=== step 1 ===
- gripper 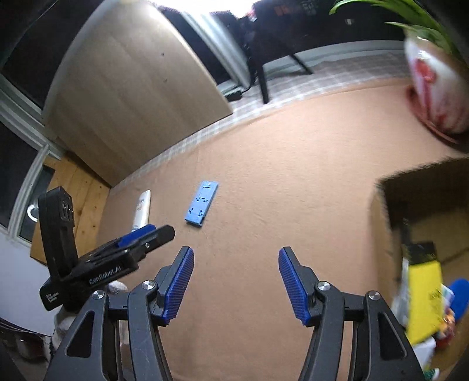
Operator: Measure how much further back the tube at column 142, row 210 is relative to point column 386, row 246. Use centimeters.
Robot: About 25.0 centimeters
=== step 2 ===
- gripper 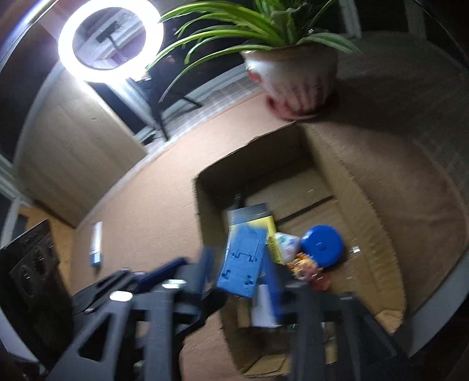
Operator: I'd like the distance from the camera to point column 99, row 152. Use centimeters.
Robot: About 43.1 centimeters
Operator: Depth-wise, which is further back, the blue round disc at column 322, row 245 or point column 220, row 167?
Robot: Point column 220, row 167
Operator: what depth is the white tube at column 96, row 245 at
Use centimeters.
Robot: About 38.6 centimeters
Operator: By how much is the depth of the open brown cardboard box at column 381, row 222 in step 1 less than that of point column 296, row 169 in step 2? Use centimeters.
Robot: 12.8 centimeters
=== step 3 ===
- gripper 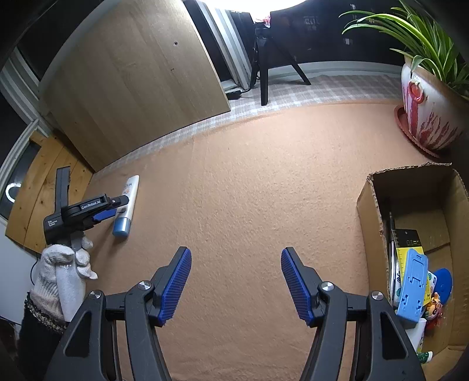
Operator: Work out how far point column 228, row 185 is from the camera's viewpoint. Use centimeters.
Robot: About 28.2 centimeters
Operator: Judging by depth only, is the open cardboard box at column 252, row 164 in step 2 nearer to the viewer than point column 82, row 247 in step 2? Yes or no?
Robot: Yes
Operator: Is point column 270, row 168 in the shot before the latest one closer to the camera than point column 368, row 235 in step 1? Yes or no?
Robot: No
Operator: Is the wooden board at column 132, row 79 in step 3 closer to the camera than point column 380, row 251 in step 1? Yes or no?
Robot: No
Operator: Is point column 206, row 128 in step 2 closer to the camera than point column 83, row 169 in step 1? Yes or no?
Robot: Yes
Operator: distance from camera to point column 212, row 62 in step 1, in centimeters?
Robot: About 36.7 centimeters
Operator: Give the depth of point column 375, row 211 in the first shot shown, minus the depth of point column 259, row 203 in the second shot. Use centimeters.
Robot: -11.2 centimeters
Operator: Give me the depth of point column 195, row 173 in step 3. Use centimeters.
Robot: About 32.1 centimeters
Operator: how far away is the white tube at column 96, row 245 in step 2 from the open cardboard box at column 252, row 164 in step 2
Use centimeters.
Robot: About 46.7 centimeters
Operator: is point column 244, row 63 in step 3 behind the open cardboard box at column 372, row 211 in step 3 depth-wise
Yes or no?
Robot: Yes
